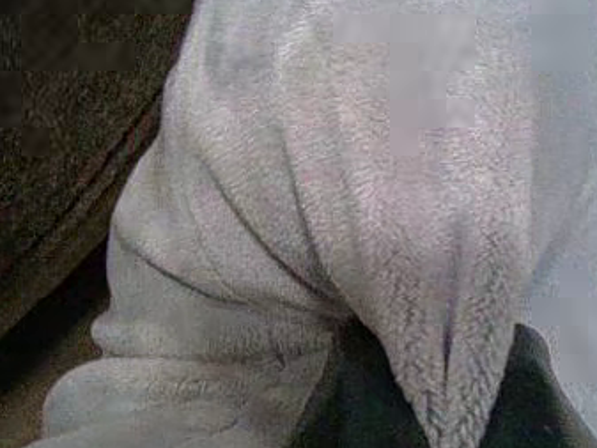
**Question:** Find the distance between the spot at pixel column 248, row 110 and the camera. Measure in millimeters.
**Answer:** 92

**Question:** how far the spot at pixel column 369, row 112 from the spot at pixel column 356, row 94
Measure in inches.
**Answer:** 0.1

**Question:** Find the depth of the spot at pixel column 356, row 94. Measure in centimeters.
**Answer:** 8.4

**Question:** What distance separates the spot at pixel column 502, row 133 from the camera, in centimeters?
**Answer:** 7.9

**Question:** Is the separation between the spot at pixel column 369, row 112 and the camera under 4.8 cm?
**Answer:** no

